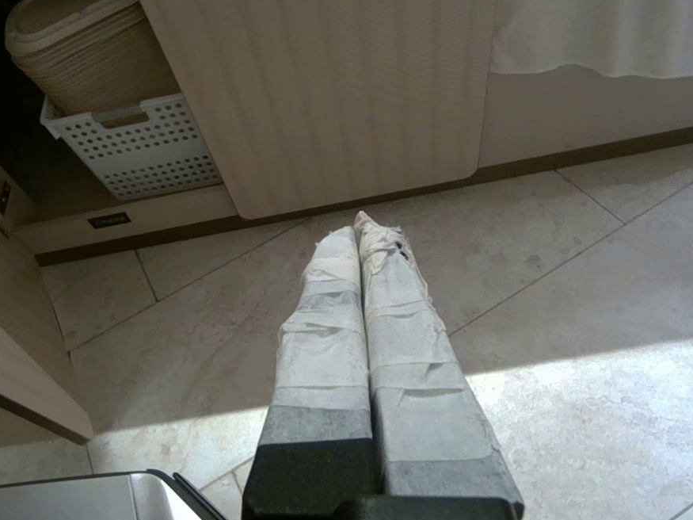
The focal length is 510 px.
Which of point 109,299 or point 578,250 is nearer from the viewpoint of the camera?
point 578,250

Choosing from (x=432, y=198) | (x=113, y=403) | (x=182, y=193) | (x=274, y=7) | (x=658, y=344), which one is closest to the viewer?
(x=274, y=7)

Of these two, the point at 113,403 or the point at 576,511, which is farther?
the point at 113,403

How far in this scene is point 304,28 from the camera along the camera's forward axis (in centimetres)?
62.7

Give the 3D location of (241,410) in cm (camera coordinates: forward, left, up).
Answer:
(75.7, 15.8, -22.5)

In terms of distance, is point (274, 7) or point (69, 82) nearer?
point (274, 7)

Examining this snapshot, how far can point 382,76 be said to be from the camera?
2.302 feet

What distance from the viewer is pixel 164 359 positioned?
2.705 ft

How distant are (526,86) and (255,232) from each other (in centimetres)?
51.3

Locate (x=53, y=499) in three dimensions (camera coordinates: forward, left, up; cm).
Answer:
(45.1, 27.1, -22.2)

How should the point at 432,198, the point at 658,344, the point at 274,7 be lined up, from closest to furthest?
the point at 274,7 < the point at 658,344 < the point at 432,198

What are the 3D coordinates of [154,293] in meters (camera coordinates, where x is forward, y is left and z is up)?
(0.901, 0.346, -0.060)

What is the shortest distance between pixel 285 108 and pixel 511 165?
42.1 cm

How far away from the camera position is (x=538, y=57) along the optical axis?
714 millimetres

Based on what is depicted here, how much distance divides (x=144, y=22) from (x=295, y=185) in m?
0.326

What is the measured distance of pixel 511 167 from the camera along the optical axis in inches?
35.97

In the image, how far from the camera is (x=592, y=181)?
908mm

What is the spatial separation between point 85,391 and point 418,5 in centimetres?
75.6

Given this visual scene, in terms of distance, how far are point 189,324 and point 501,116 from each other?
1.996 feet

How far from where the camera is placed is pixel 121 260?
95.3cm

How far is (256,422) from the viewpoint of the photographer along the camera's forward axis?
2.442ft

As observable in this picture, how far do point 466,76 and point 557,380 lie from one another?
44.1cm

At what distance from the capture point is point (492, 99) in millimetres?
774
